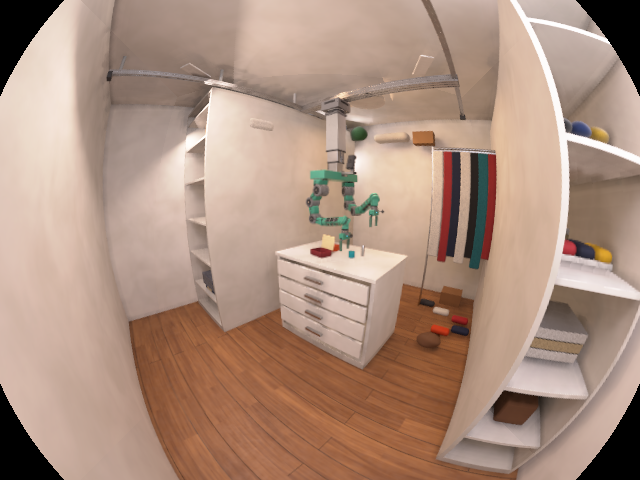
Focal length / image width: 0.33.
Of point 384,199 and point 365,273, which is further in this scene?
point 384,199

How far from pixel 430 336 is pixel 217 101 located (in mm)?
2983

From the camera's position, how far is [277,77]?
1635mm

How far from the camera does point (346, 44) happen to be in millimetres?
1114

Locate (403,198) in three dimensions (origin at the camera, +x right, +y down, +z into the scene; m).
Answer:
(1.281, -0.637, 3.029)

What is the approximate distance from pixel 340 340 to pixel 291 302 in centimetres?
58.7

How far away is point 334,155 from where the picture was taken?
78.56 inches

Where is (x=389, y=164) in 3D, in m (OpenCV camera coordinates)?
(1.097, -1.192, 3.070)

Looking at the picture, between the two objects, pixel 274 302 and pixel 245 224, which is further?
pixel 274 302

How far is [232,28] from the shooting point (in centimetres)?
82.4

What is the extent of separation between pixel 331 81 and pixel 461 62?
1290 millimetres

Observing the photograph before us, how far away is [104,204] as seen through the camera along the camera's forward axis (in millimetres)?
1424

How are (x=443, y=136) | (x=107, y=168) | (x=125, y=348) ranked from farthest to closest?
1. (x=443, y=136)
2. (x=107, y=168)
3. (x=125, y=348)

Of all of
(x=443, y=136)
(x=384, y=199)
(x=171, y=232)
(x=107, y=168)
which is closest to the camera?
(x=107, y=168)

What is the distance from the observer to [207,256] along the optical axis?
2099mm

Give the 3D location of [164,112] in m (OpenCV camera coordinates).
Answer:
(-1.881, -1.542, 1.735)

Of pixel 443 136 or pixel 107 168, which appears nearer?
pixel 107 168

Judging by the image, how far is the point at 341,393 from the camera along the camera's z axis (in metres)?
1.273

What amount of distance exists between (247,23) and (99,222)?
206.2cm

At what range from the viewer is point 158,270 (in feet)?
6.732

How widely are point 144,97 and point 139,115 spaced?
0.815 ft

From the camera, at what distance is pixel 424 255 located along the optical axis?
9.666ft

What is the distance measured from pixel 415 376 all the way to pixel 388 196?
8.492 feet
